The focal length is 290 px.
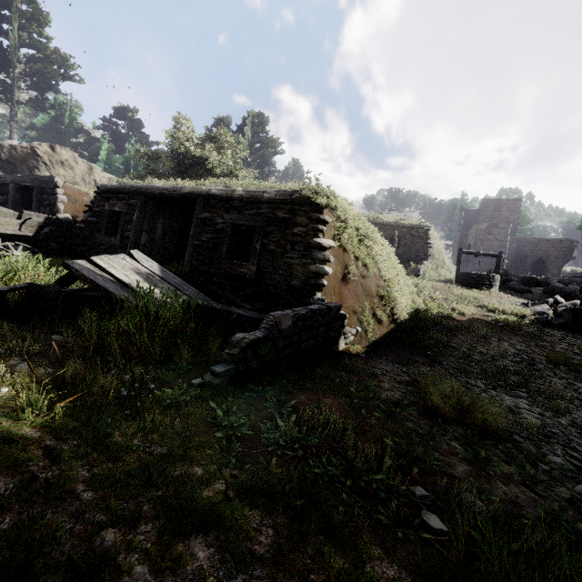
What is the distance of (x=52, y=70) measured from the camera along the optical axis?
90.5 ft

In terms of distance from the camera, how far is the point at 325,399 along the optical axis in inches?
136

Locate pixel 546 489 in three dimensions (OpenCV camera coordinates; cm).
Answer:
(228, 177, 259)

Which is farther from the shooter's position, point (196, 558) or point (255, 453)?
point (255, 453)

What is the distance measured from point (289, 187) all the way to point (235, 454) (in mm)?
6244

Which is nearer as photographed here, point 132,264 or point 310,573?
point 310,573

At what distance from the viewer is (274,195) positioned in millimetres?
6270

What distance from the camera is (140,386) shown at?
2.93m

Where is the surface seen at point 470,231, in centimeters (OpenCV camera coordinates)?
(2125, -705, 3444)

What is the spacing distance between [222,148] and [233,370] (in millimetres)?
18995

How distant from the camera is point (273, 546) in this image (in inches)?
56.0

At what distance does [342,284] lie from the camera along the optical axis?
6.25m

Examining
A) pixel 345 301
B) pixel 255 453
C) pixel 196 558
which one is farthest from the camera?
pixel 345 301

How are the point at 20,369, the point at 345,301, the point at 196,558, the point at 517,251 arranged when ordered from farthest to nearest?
the point at 517,251
the point at 345,301
the point at 20,369
the point at 196,558

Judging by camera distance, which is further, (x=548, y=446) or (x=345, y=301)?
(x=345, y=301)

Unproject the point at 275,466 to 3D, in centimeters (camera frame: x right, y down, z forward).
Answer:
(-11, 132, 220)

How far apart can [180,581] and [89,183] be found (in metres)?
24.1

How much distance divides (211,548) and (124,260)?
509 cm

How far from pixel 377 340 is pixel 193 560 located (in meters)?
5.83

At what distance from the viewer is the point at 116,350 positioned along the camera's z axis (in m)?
3.11

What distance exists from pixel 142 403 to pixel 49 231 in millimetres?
9138

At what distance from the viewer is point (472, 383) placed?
521 cm

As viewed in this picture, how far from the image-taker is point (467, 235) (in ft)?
117
